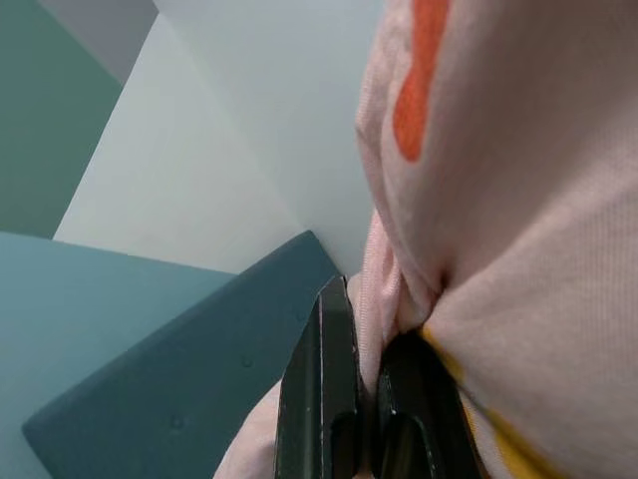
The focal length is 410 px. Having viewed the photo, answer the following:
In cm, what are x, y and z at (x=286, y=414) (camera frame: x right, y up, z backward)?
(-0.5, -3.0, -6.6)

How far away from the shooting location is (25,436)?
80.0cm

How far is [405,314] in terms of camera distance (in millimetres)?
71

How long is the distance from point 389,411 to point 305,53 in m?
0.860

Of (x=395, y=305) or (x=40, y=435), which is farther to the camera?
(x=40, y=435)

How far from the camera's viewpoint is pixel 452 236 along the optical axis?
0.064 m

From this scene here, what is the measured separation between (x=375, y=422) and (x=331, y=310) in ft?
0.069

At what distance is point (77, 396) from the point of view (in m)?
0.847

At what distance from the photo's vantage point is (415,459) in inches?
2.48

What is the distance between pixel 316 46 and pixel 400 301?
82.7cm

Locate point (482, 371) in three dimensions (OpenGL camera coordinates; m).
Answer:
(0.026, -0.022, -0.065)

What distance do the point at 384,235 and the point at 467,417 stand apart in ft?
0.108

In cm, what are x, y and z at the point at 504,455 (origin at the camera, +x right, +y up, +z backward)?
(3.0, -3.6, -6.5)

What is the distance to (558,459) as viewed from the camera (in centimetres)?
6.1

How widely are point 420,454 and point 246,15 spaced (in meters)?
0.932

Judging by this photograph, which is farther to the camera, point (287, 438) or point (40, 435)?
point (40, 435)

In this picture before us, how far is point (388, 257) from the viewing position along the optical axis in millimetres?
69

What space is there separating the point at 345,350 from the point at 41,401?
1019 millimetres

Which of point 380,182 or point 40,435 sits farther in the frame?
point 40,435

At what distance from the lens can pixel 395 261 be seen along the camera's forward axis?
6.9 cm

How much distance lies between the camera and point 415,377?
0.069 m
